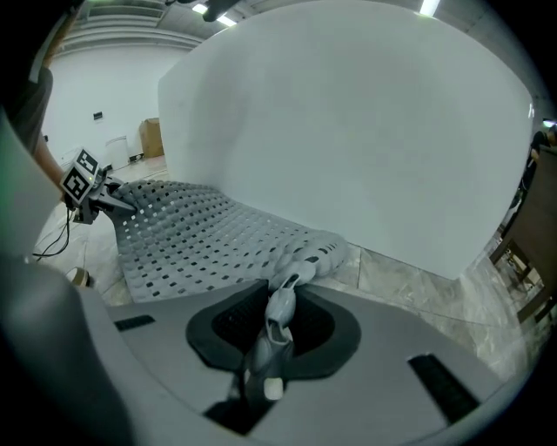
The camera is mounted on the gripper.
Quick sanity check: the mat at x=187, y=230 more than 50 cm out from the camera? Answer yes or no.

no

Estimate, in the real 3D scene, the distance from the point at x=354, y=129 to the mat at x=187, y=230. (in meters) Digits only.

0.442

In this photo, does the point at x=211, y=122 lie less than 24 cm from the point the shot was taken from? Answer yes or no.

no

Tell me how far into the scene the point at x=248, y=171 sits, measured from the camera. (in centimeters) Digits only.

36.9

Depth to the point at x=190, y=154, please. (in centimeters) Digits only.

46.7

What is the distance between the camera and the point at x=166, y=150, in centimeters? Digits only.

54.4

